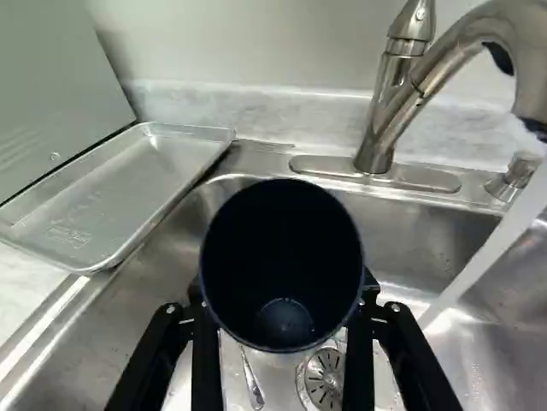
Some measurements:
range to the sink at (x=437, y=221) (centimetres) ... 29.8
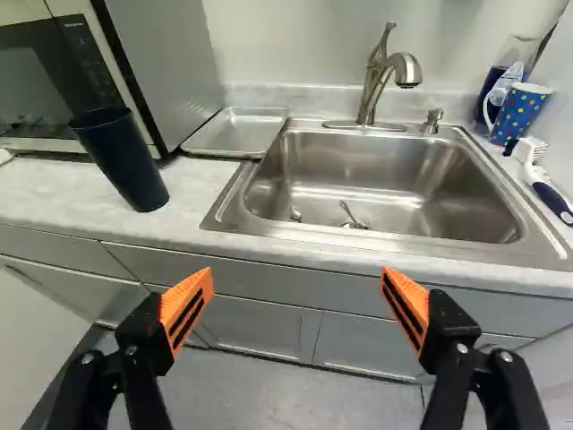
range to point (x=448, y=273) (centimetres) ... 32.6
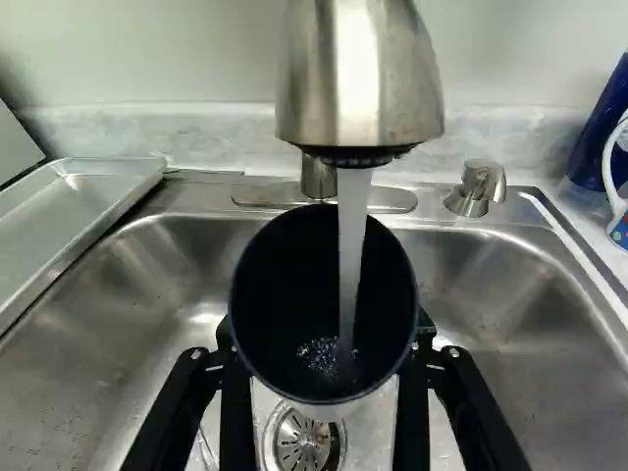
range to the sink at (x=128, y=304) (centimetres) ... 31.0
